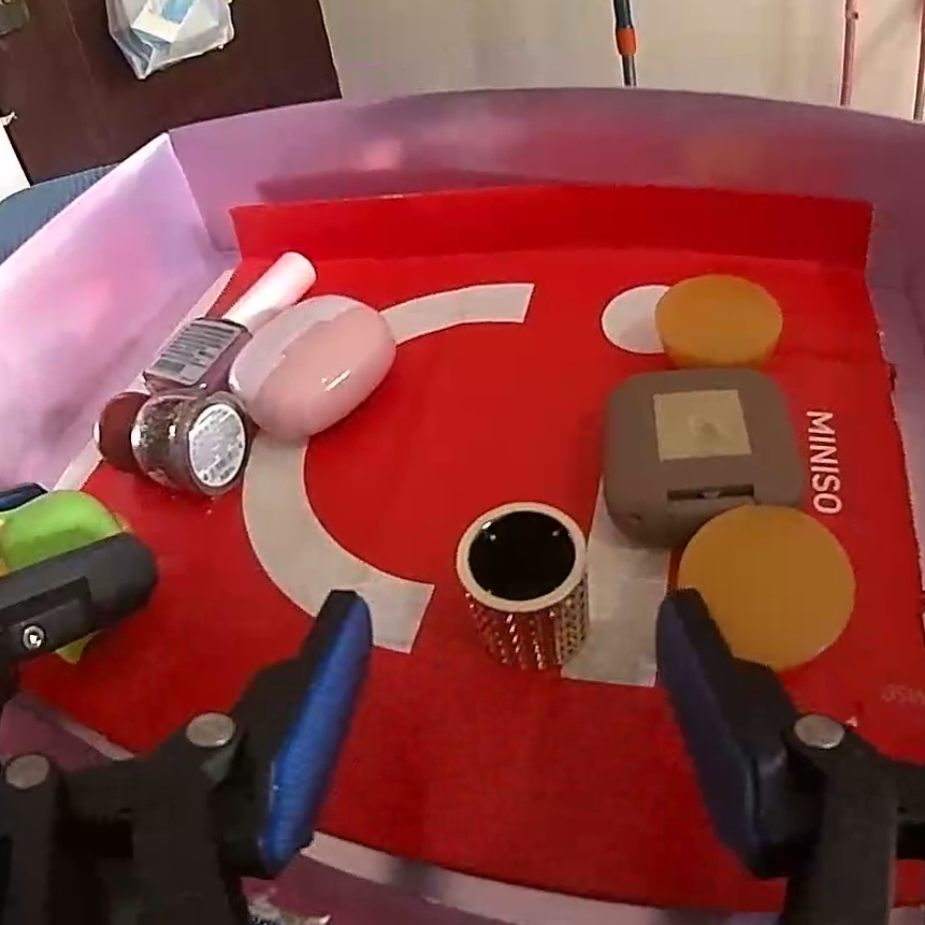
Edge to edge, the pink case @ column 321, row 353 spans 2.0 inches.
